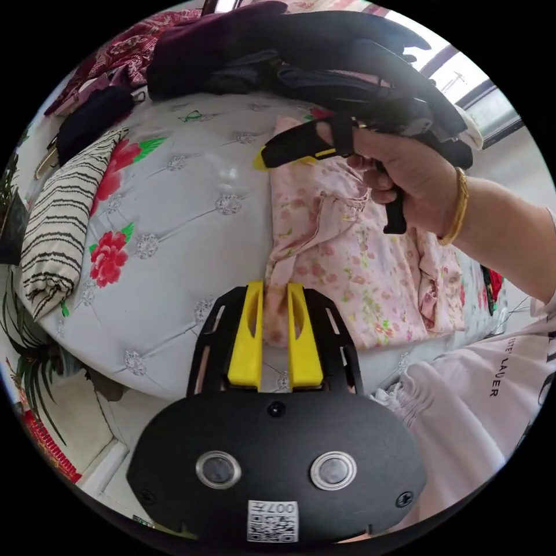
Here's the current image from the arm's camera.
<question>Are the camera and the spot at [388, 268] separated by more than 40 centimetres? (yes/no)</question>
<answer>No</answer>
<question>What depth does the camera see the spot at [281, 216] at? No need to be exact. Write numbers in words.</question>
<answer>Seventeen centimetres</answer>
<question>I need the actual distance from the spot at [285, 245] to the spot at [210, 197], not the on-screen one. No need to be exact. Write numbers in words.</question>
<answer>Twelve centimetres</answer>
